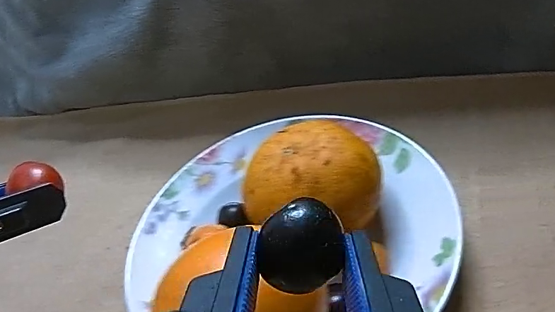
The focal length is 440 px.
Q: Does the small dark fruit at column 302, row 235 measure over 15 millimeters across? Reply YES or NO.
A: YES
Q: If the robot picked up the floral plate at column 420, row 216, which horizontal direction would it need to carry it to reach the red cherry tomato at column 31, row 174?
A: Left
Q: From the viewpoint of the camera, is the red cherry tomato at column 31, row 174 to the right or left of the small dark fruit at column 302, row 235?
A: Left
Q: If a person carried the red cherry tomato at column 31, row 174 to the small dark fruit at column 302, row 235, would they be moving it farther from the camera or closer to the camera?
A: Closer
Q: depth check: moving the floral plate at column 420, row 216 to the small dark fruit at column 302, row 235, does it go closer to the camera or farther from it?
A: Closer
